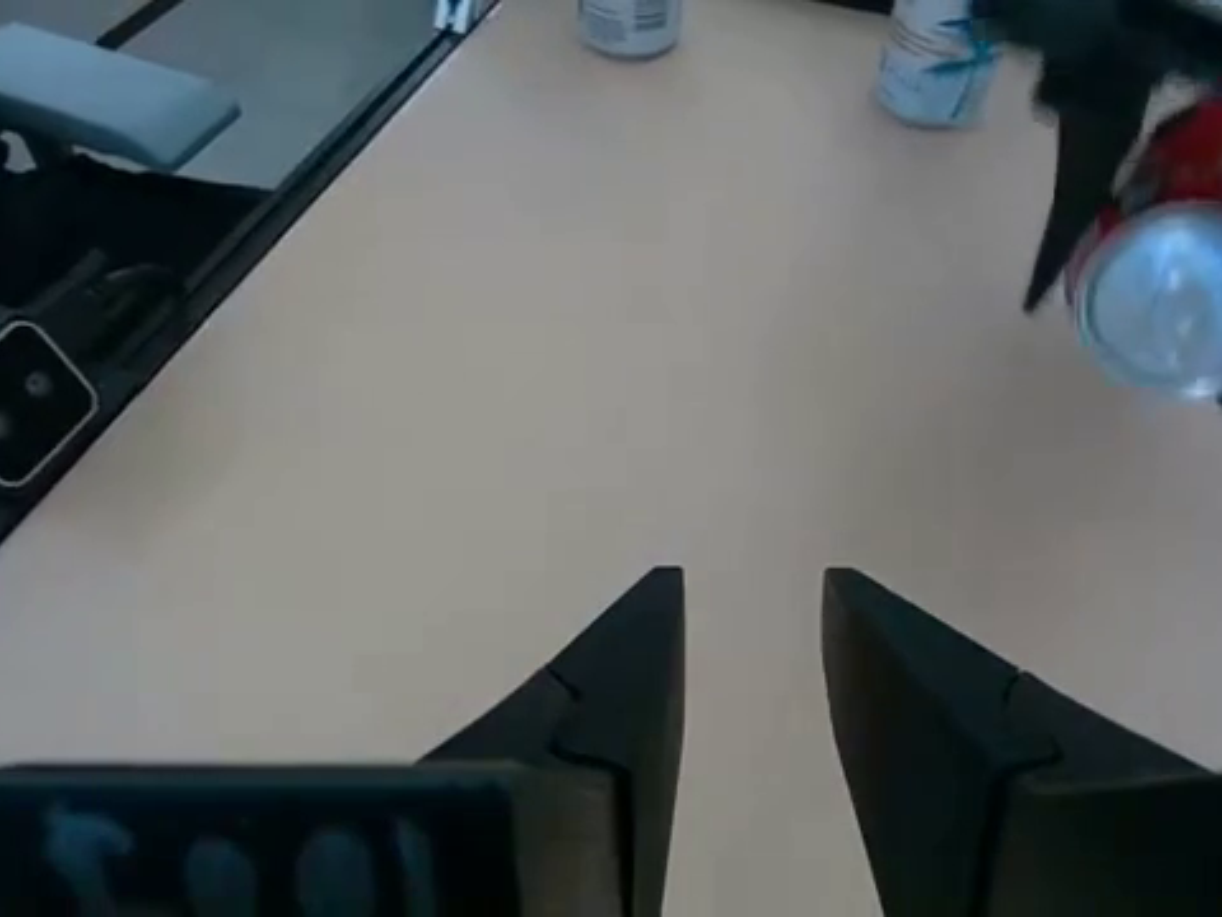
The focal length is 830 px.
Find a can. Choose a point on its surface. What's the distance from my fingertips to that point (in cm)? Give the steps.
Where the fingertips would meet: at (758, 602), depth ≈ 10.9 cm
Can: at (935, 75), depth ≈ 39.7 cm
Ahead = object depth - fingertip depth = 39.7 - 10.9 = 28.8 cm
Right of the fingertips ≈ 11.4 cm
Down from the fingertips ≈ -20.6 cm
Total distance = √(ahead² + right² + down²) = √(28.8² + 11.4² + (-20.6)²) = 37.2 cm
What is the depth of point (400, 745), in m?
0.23
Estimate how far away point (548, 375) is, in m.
0.31
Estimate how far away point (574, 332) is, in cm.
32.8
